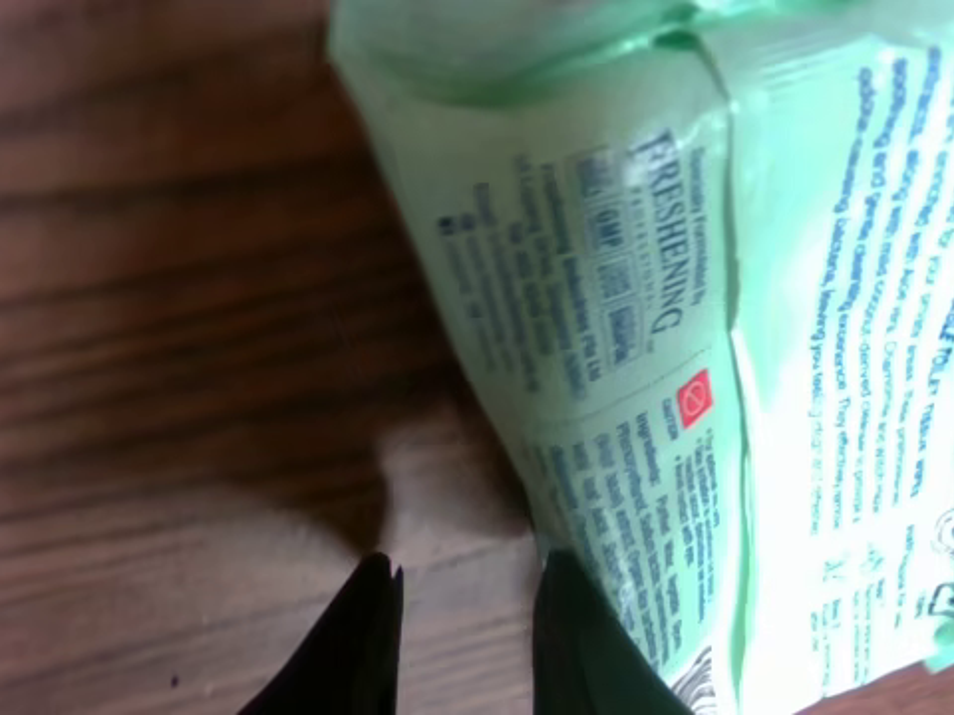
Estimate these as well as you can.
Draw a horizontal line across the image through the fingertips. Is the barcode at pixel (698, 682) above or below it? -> below
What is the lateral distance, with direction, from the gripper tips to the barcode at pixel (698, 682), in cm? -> 4.5 right
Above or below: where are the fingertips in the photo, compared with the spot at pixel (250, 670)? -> above
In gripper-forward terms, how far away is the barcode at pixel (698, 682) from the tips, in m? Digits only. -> 0.009
